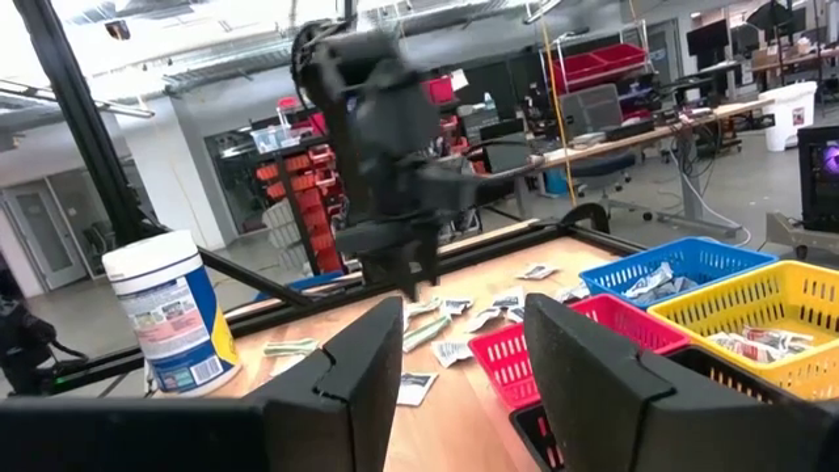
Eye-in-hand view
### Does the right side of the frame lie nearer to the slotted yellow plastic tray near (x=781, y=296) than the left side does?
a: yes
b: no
a

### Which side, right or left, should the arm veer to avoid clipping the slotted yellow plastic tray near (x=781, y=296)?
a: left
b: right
a

